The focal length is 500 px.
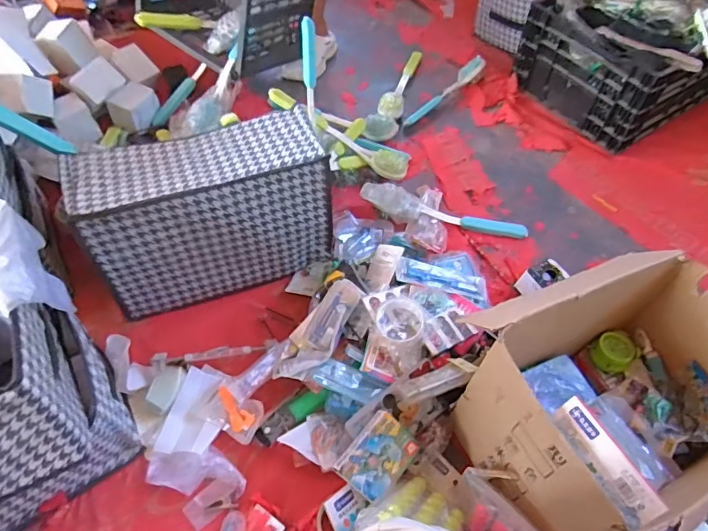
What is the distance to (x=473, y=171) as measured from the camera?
123.2 centimetres

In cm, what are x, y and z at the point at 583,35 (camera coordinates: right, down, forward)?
(56.6, -56.2, 122.3)

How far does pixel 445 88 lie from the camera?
140.2 centimetres

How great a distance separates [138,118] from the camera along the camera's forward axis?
124.4 centimetres

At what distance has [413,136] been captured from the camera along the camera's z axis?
1.310m

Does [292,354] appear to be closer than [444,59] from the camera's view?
Yes

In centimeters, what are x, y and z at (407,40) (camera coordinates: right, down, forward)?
(17.1, -70.6, 160.2)

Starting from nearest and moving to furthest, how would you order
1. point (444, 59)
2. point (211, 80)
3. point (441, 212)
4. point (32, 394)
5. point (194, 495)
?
point (32, 394) < point (194, 495) < point (441, 212) < point (211, 80) < point (444, 59)

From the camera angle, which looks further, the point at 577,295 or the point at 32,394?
the point at 577,295

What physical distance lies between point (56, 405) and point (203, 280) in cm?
38.8

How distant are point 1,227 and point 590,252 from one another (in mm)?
1085

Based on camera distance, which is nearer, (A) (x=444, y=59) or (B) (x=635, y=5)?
(B) (x=635, y=5)

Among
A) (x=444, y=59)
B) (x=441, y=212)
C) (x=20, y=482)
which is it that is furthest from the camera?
(x=444, y=59)

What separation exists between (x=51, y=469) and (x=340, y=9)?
5.119 feet

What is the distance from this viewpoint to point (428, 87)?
1437mm

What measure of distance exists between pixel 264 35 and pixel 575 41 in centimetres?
77.5

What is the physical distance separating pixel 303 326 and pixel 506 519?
45.5cm

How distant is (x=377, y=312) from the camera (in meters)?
0.871

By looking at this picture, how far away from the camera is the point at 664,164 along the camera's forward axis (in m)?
1.270

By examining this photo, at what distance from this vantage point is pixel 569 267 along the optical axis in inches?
42.36

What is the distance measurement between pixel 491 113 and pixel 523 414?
0.992 metres

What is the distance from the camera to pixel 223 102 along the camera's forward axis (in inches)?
47.73

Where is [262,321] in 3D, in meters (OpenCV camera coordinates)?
(-0.171, 0.107, 0.945)
